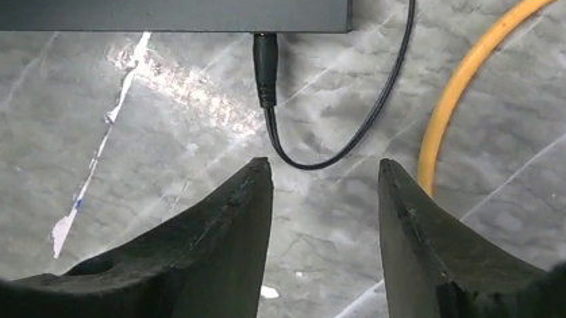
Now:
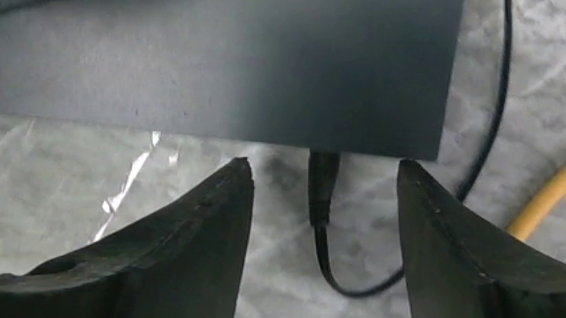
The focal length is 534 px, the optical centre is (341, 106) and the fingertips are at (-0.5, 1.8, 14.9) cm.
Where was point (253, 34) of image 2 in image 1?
out of view
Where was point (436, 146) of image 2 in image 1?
[351, 23]
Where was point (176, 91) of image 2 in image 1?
out of view
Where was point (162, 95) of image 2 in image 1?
[130, 0]
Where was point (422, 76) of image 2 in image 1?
out of view
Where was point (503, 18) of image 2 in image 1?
out of view
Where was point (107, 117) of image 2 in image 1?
[91, 24]
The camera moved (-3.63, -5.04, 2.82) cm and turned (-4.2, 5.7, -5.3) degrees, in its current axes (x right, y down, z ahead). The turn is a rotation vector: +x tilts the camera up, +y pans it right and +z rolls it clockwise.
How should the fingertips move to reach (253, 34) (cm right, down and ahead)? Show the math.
In image 1: out of view, so can't triangulate
Estimated depth: about 13.0 cm
Right of the camera = (x - centre x) * depth / focal length = (253 - 341) * 13.0 / 534 = -2.1 cm
Down from the camera = (y - centre y) * depth / focal length = (34 - 106) * 13.0 / 534 = -1.8 cm
Offset = (right, down, depth) - fingertips = (-2.1, -1.8, 13.0) - (-0.5, 1.8, 14.9) = (-1.6, -3.6, -1.9) cm
Would closing now pinch that exact spot? no
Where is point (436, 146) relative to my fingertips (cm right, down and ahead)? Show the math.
In image 1: (351, 23)
Lens distortion: small
Corrected for the turn = (351, 23) rotated by (4.2, -5.7, 5.3) degrees = (307, -19)
Disparity in y = -19 - 146 = -165 px
Pixels from centre = -19 - 106 = -125 px
Depth = (focal length * move down - pixels from centre * move ahead) / disparity = (534 * (-5.04) - (-125) * 2.82) / (-165) = (-2691.36 - (-352.5)) / (-165) = -2338.86 / (-165) = 14.2 cm
Right of the camera = (x - centre x) * depth / focal length = (436 - 341) * 14.2 / 534 = 2.5 cm
Down from the camera = (y - centre y) * depth / focal length = (146 - 106) * 14.2 / 534 = 1.1 cm
Offset = (right, down, depth) - fingertips = (2.5, 1.1, 14.2) - (-0.5, 1.8, 14.9) = (3.0, -0.7, -0.7) cm
Would closing now pinch that exact spot? maybe
